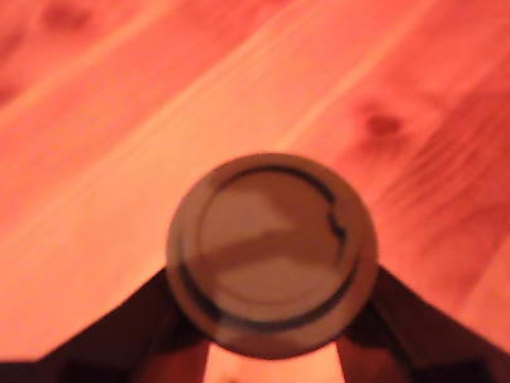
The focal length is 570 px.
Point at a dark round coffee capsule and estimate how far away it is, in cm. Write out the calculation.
Location: (271, 264)
Endpoints: (199, 181), (345, 328)
Apparent size = √((345 − 199)² + (328 − 181)²) = 207 px
Actual size ≈ 3.4 cm
Depth = focal length × actual size ÷ apparent size = 570 × 3.4 ÷ 207 = 9.4 cm
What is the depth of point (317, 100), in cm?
25.3
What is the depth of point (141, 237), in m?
0.210
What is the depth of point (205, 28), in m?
0.271
